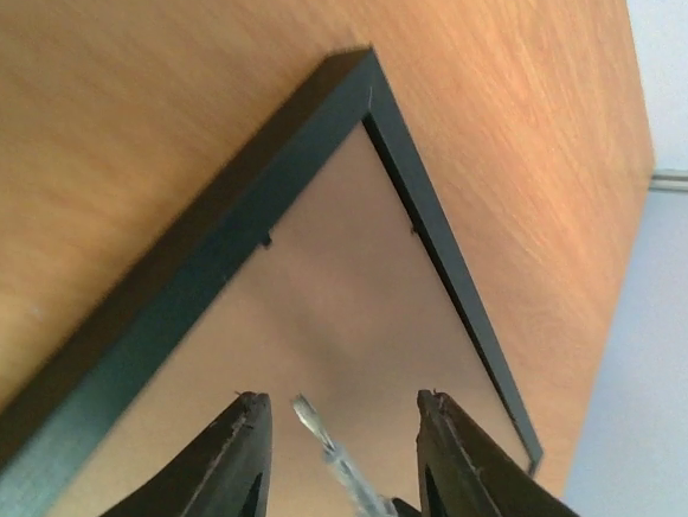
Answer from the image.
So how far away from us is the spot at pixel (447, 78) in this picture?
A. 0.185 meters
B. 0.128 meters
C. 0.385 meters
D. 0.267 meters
D
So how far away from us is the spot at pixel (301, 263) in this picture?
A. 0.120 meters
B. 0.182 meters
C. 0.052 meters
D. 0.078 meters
B
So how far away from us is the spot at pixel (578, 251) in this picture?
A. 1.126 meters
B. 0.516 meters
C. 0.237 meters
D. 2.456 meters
B
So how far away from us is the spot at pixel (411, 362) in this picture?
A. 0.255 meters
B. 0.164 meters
A
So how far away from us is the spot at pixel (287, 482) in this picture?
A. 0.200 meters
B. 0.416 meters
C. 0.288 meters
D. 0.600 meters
A
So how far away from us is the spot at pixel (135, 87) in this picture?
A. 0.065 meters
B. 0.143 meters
B
